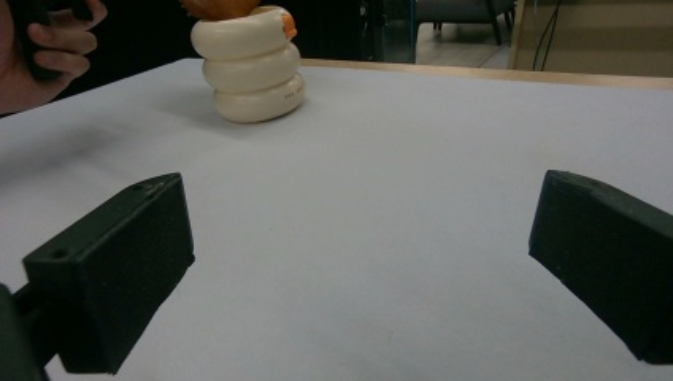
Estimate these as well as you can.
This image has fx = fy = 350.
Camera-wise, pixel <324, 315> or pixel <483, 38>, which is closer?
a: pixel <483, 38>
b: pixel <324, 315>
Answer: b
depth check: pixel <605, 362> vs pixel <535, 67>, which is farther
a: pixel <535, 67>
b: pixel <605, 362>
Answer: a
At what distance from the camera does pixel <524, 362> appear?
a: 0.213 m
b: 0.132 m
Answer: b
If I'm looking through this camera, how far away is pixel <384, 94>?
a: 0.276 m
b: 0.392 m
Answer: b
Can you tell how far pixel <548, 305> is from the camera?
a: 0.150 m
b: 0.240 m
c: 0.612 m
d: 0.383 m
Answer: a
